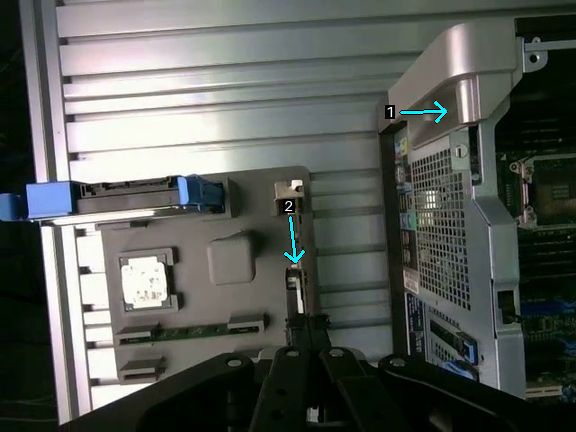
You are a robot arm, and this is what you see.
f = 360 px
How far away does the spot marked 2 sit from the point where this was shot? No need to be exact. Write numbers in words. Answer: thirty centimetres
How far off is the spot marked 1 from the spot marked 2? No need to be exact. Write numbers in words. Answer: sixteen centimetres
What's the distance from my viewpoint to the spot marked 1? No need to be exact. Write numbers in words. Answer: twenty-four centimetres
